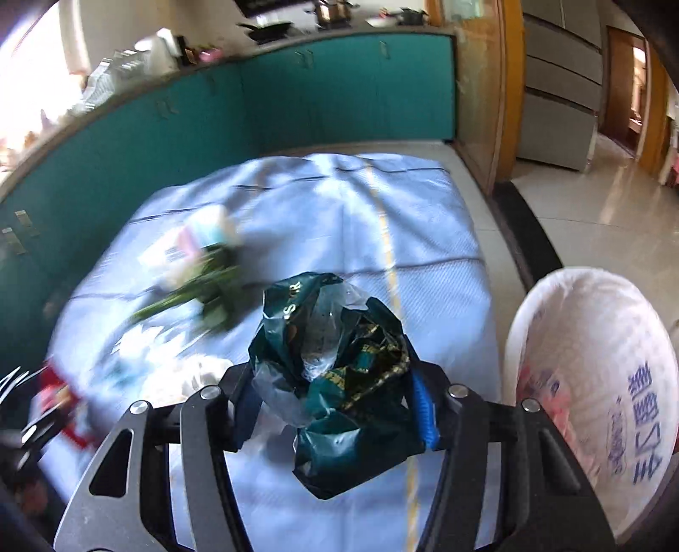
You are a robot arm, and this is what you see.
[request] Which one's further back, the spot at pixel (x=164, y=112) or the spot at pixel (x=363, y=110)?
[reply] the spot at pixel (x=363, y=110)
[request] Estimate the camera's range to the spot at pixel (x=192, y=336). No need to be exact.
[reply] 0.19 m
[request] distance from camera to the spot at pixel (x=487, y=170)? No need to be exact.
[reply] 0.98 m
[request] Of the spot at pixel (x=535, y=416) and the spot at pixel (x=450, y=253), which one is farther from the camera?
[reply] the spot at pixel (x=450, y=253)
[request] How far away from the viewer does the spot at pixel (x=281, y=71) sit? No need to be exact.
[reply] 1.16 m
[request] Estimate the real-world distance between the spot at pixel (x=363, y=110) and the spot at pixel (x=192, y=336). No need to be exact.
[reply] 1.57 m
